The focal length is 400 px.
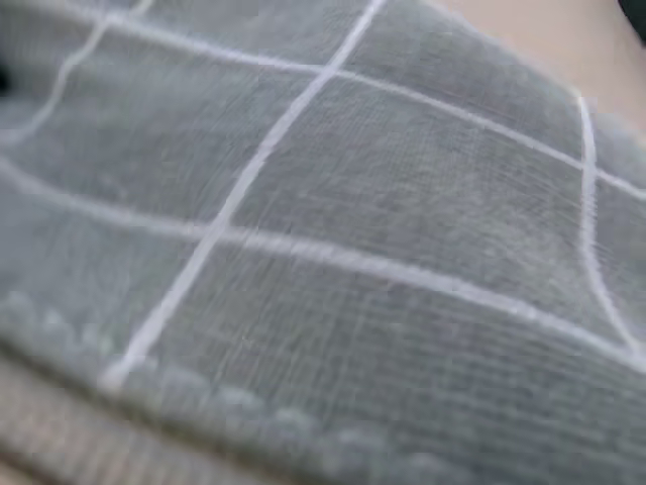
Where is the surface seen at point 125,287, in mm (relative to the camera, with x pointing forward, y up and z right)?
(73, -8, -35)

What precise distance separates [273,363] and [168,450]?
27 mm

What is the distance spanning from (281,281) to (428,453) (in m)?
0.041

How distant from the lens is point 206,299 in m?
0.071

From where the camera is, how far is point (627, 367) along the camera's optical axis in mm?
71

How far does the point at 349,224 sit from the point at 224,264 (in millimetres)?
27

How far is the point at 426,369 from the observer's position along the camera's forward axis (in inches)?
3.14

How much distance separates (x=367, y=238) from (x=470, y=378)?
0.115ft

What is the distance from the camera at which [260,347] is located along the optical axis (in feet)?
0.245

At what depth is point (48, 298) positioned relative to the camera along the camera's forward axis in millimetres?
73

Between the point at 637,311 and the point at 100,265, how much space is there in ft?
0.377

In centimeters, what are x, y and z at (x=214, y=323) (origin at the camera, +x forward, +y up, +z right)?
(7.1, -1.4, -1.8)

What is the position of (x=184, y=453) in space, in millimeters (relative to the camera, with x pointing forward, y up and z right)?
(51, -27, -17)

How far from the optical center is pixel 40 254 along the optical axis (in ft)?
0.269

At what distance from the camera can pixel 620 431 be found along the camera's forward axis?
3.01 inches

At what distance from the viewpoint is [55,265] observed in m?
0.081

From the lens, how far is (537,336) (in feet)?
0.256
